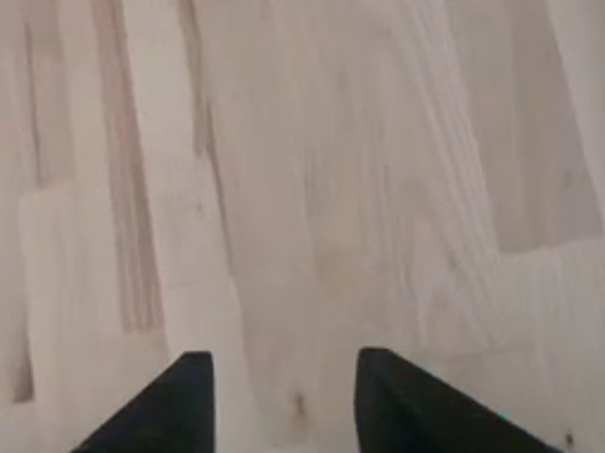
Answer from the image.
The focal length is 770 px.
In terms of depth, which comes first from the camera: the spot at pixel [79, 60] or the spot at pixel [442, 228]?
spot at pixel [442, 228]

The spot at pixel [402, 60] — depth (cm)? Leave out the unit.
42

Find the real distance, not the image one, between the spot at pixel [79, 60] and the spot at pixel [129, 48]. (in cm) Leave out the unit.
4

